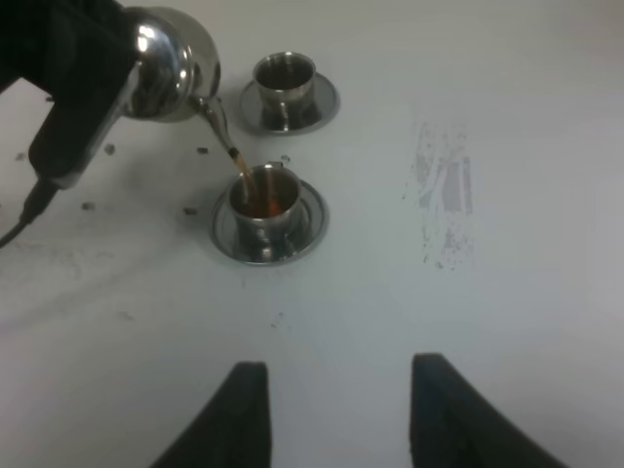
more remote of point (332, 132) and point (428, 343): Point (332, 132).
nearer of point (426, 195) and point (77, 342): Point (77, 342).
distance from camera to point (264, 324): 41.9 cm.
